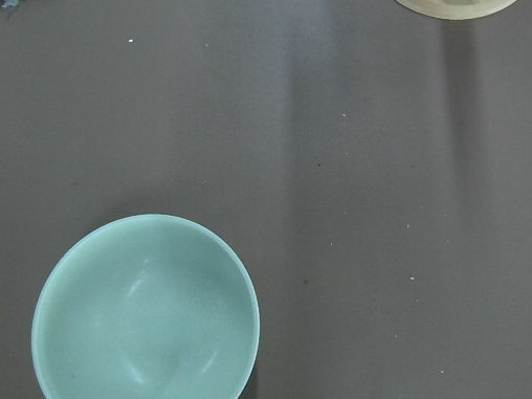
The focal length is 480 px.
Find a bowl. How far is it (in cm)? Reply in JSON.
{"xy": [147, 323], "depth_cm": 33.5}
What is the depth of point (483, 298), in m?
0.338
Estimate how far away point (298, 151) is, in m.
0.367
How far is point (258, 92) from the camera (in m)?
0.378
